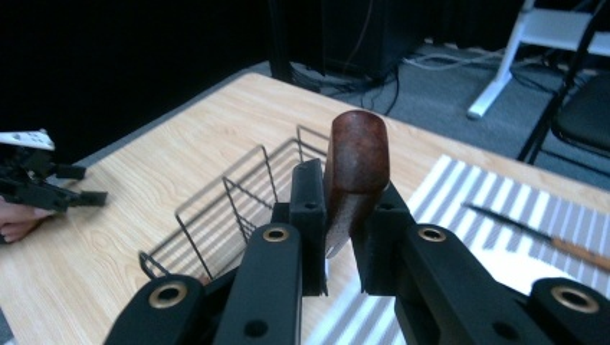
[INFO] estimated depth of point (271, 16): 138.8 centimetres
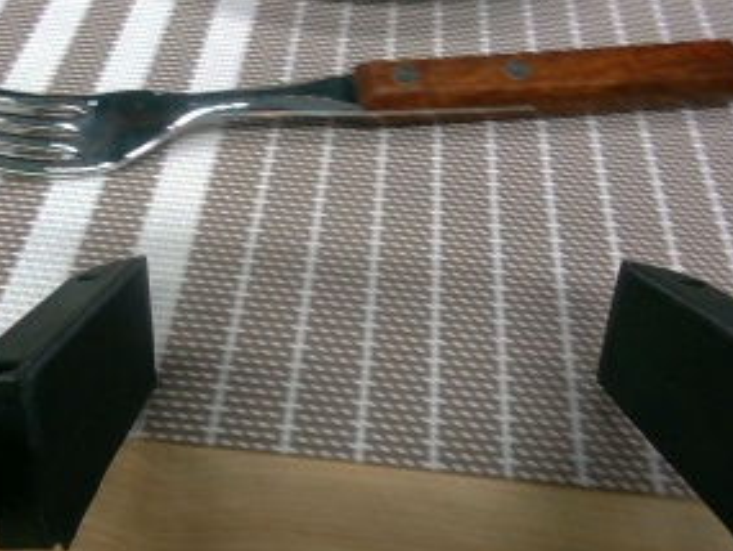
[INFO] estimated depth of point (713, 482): 7.3 centimetres
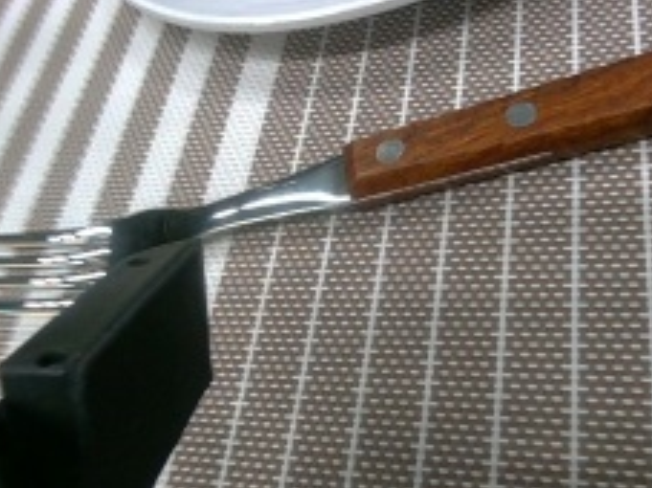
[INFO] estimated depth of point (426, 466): 10.6 centimetres
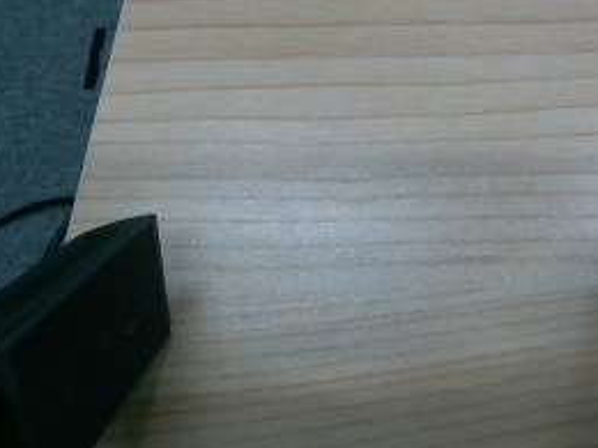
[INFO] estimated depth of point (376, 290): 10.3 centimetres
